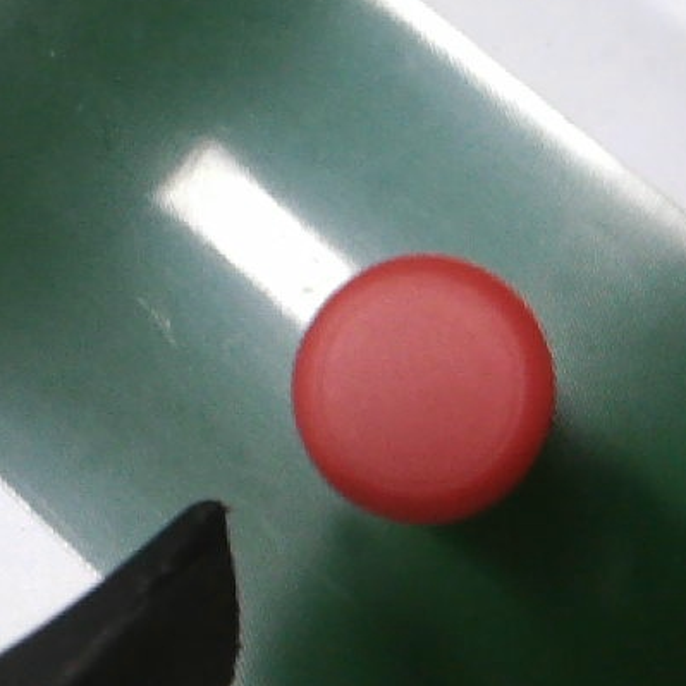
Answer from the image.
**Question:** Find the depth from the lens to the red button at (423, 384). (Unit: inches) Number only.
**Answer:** 4.5

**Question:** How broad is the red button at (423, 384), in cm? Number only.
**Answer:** 3.6

